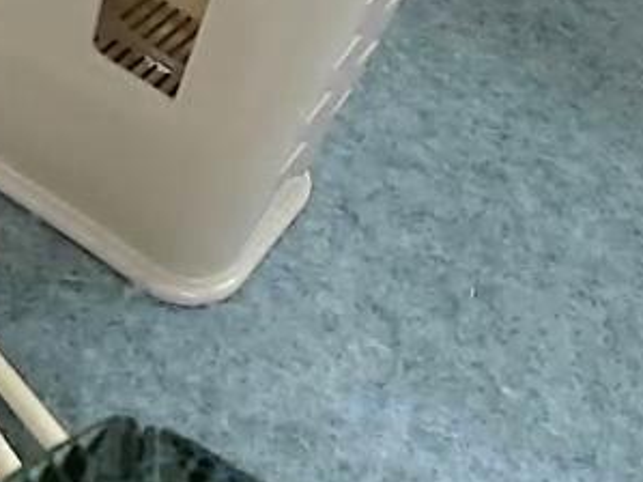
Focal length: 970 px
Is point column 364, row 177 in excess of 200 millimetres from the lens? Yes
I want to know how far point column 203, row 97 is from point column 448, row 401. 105 millimetres
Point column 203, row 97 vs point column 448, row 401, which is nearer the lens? Point column 203, row 97
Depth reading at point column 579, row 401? 268 millimetres
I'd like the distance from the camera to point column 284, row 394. 234 millimetres
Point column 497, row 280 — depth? 287 millimetres
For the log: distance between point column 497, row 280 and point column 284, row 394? 84 millimetres
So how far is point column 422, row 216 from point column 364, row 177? 21 millimetres
